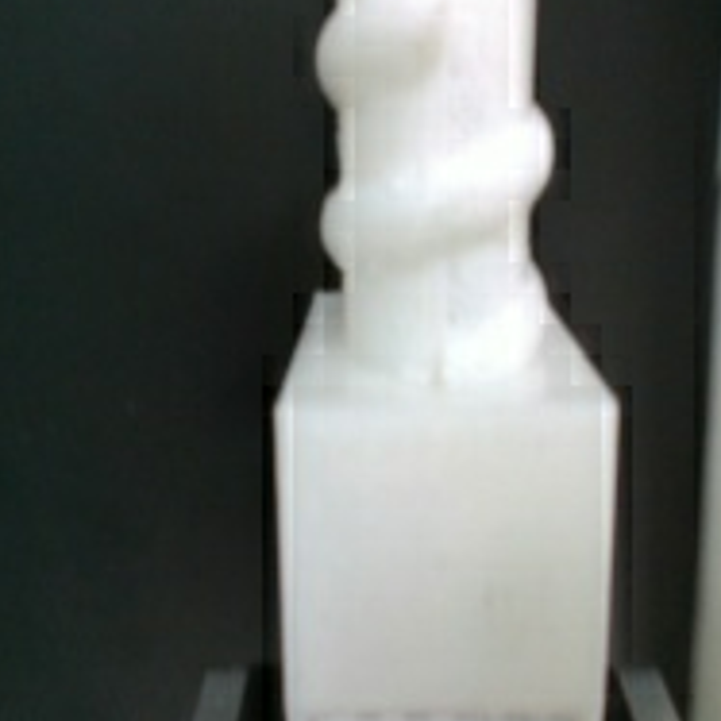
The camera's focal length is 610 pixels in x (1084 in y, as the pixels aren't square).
[INFO] estimated depth of the point at (x=202, y=541): 106 mm.
[INFO] the point at (x=32, y=36) camera range: 91 mm.
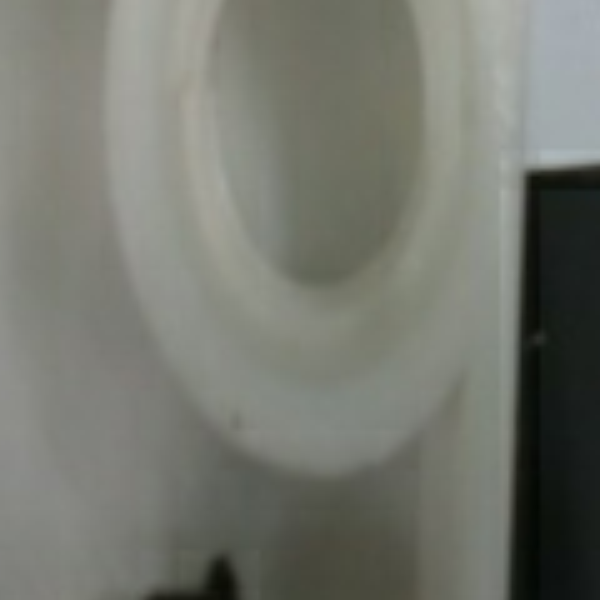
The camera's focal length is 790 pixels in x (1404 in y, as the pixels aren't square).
[INFO] estimated depth of the point at (x=467, y=407): 93 mm.
[INFO] the point at (x=177, y=457) camera range: 94 mm.
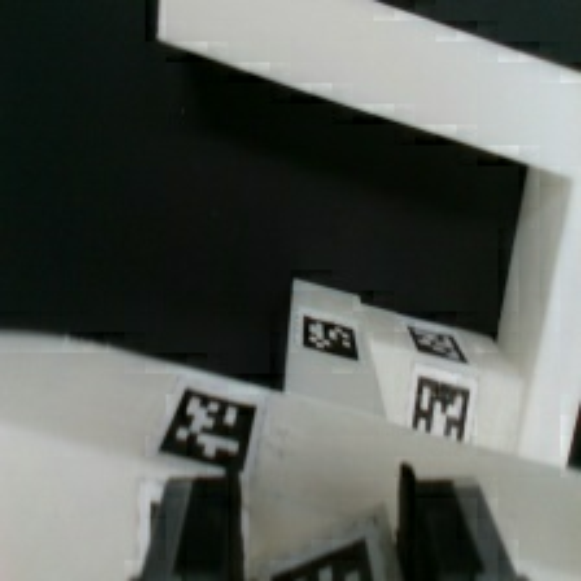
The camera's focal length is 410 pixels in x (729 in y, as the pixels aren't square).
[INFO] estimated depth of the point at (x=473, y=245): 175 mm.
[INFO] the point at (x=520, y=125) camera range: 139 mm.
